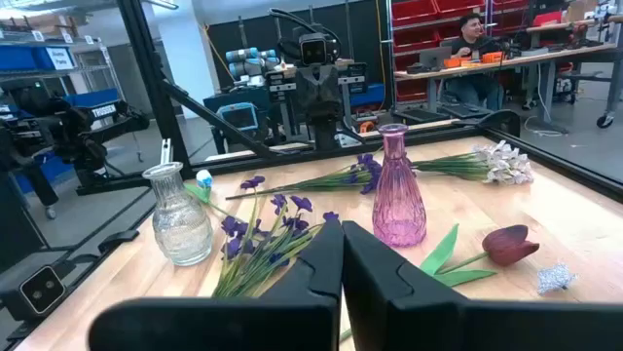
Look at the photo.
The spot at (161, 197) sits 389 millimeters from the camera.
The depth at the spot at (606, 32) is 2817 millimeters.
Looking at the spot at (125, 306) and the spot at (519, 129), what sits nearer the lens is the spot at (125, 306).
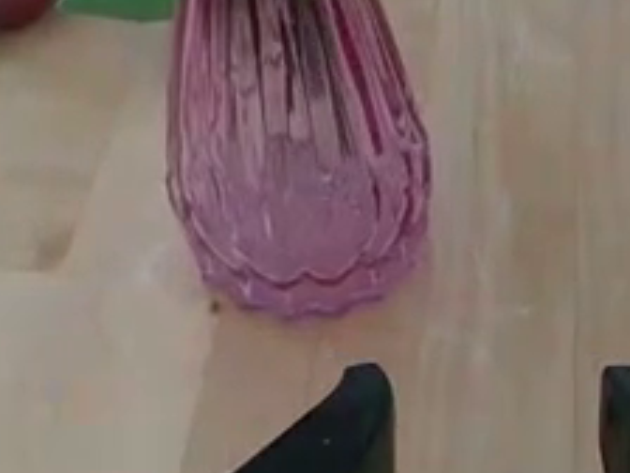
The spot at (7, 406) sits 234 millimeters from the camera.
The depth at the spot at (265, 175) is 211 millimeters.
Looking at the spot at (99, 130) and the spot at (423, 184), what sits nearer the lens is the spot at (423, 184).
